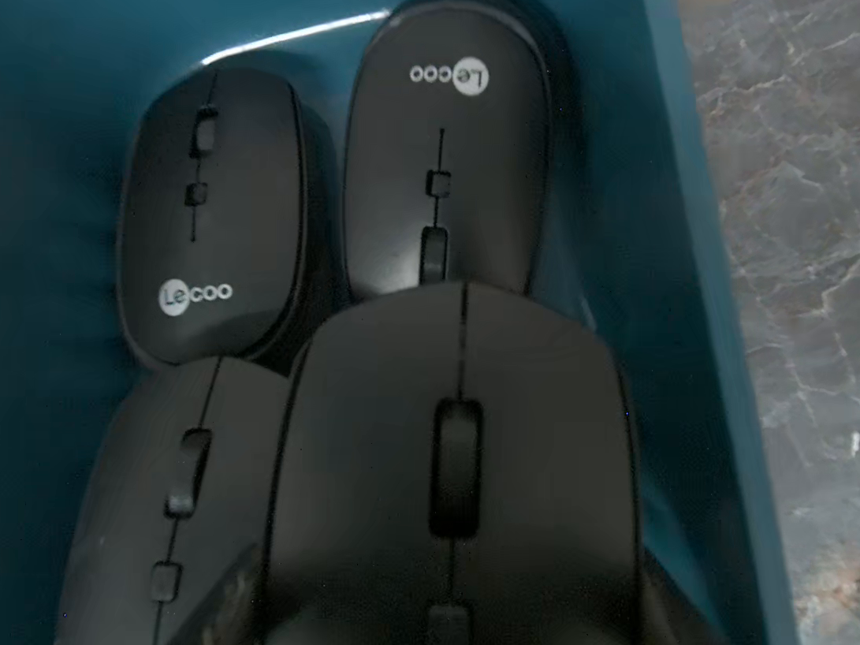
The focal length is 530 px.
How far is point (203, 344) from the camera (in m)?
0.138
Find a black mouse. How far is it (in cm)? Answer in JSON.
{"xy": [459, 88], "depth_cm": 13.7}
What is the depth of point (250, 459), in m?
0.115
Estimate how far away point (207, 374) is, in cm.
12.4
